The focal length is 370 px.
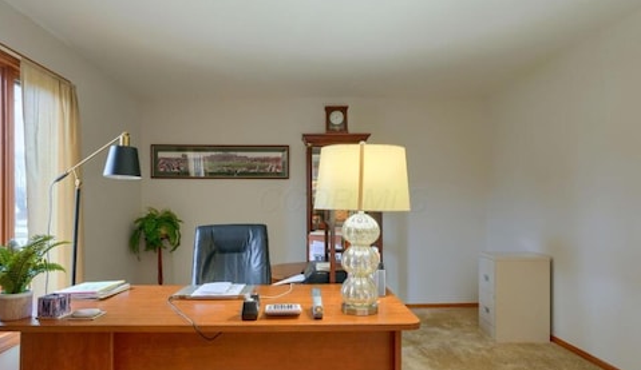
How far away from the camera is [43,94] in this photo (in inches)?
101

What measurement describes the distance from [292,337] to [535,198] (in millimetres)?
2703

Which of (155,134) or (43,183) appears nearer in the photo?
(43,183)

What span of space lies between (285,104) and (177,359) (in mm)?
3068

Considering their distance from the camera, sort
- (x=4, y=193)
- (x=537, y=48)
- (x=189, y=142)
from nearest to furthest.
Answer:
(x=4, y=193) → (x=537, y=48) → (x=189, y=142)

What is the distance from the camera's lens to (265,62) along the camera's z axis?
10.3ft

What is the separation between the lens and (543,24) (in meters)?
2.40

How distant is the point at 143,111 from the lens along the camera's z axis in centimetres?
420

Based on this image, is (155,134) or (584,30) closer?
(584,30)

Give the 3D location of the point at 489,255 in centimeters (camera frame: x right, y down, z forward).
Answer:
(147, 62, 312)

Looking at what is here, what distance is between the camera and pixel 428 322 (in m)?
3.50

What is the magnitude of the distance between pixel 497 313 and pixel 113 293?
9.08 ft

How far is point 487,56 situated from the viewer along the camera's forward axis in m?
2.95

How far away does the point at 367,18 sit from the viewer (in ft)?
7.77

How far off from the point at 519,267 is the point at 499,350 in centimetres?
69

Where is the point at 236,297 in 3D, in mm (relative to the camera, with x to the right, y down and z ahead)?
(-394, 534, 1760)

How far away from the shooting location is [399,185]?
1.44 meters

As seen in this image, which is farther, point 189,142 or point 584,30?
point 189,142

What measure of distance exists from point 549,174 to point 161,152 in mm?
3857

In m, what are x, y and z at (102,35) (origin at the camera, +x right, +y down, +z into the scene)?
(-1.49, -1.03, 2.70)

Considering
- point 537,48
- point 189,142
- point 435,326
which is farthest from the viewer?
point 189,142

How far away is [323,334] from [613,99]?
2.45m

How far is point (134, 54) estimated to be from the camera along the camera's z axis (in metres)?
3.01
